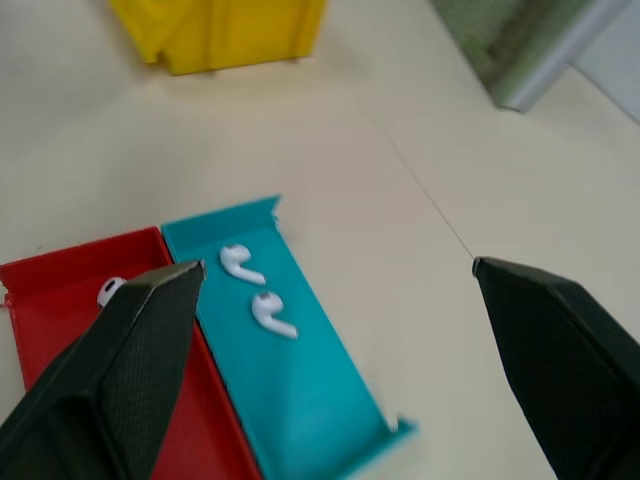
distance point [436, 204] to the teal tray at [320, 391]: 19 centimeters.
3D distance between point [580, 312] and point [60, 263]: 21 centimeters.
point [436, 204] rearward offset from the teal tray at [320, 391]: 12 centimeters.
